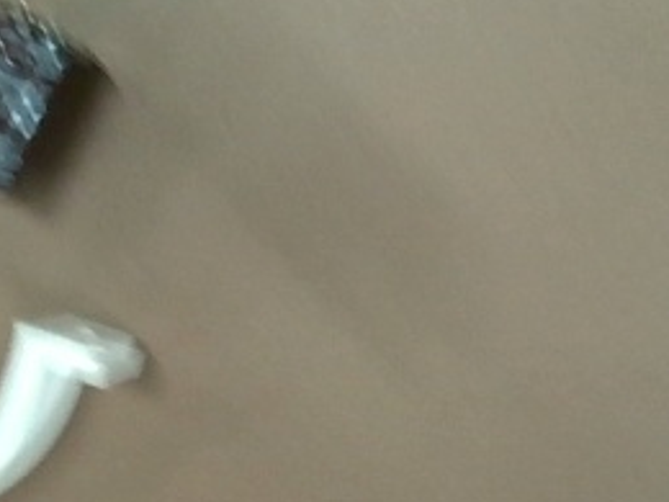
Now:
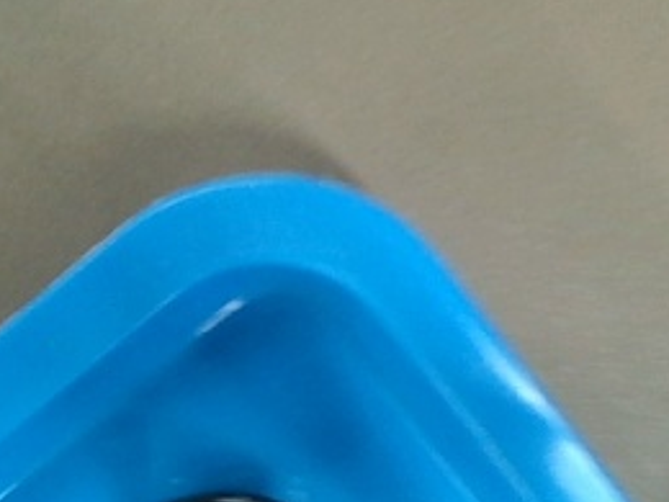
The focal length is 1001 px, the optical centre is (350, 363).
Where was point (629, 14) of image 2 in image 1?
out of view
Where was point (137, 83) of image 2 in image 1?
out of view
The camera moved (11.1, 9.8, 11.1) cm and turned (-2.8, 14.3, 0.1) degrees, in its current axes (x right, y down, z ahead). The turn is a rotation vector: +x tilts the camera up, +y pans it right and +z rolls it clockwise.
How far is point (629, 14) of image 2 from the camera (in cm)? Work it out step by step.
In image 1: out of view, so can't triangulate
Depth ≈ 18.1 cm
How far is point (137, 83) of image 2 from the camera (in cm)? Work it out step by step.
In image 1: out of view, so can't triangulate
Depth ≈ 18.4 cm
